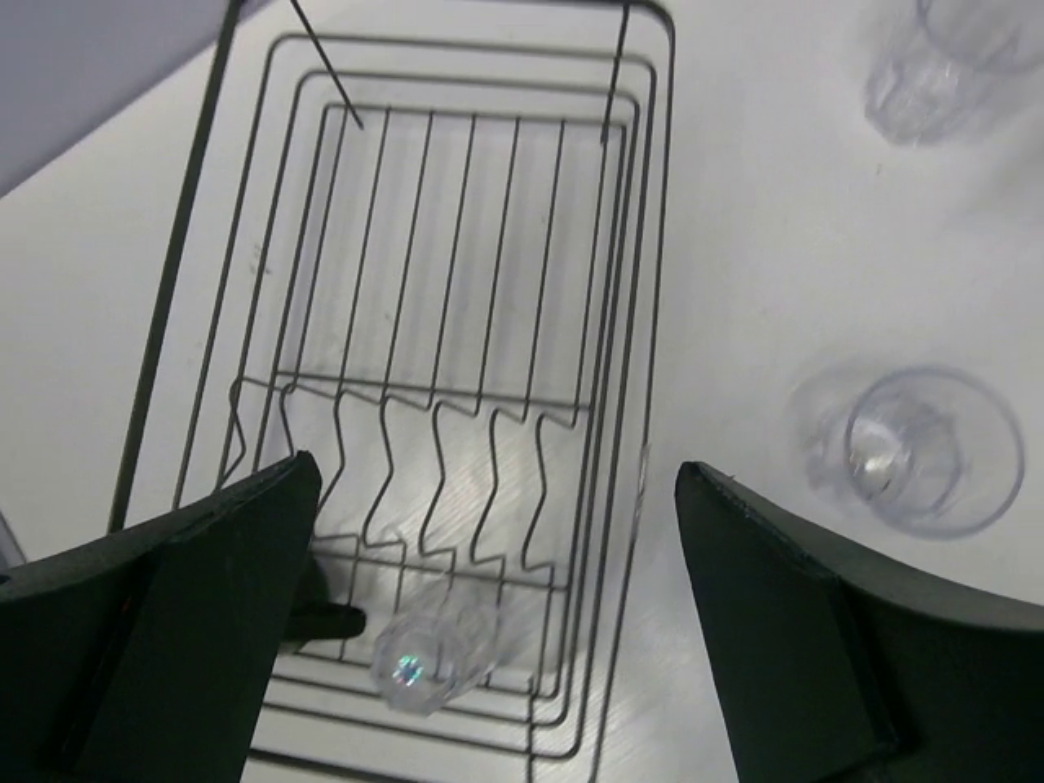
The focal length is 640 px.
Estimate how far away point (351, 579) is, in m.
0.406
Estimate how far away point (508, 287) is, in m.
0.431
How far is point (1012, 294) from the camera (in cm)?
40.1
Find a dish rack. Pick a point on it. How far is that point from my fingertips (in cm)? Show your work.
Where the fingertips would meet: pixel (494, 471), depth ~ 14.9 cm
Dish rack: pixel (411, 278), depth ~ 43.7 cm
Ahead = object depth - fingertip depth = 43.7 - 14.9 = 28.8 cm
Right of the fingertips ~ -6.8 cm
Down from the fingertips ~ -9.8 cm
Distance = sqrt(ahead**2 + right**2 + down**2) = sqrt(28.8**2 + (-6.8)**2 + (-9.8)**2) = 31.2 cm
